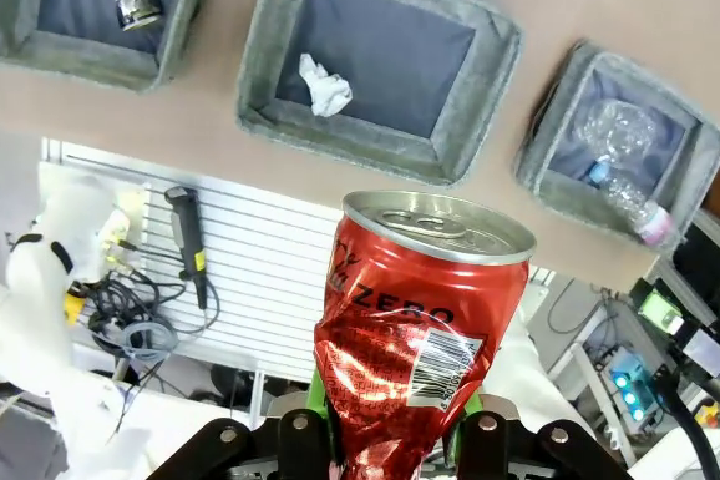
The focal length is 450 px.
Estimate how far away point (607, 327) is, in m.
1.751
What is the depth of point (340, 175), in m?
0.607
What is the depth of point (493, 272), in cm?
10.6
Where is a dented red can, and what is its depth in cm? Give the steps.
Position in the image: (407, 350)
Endpoints: (314, 341), (483, 380)
Span in the image = √((483 − 314)² + (380 − 341)²) = 173 px
Real span ≈ 4.6 cm
Distance = focal length × real span ÷ span in the image = 450 × 4.6 ÷ 173 = 12.0 cm
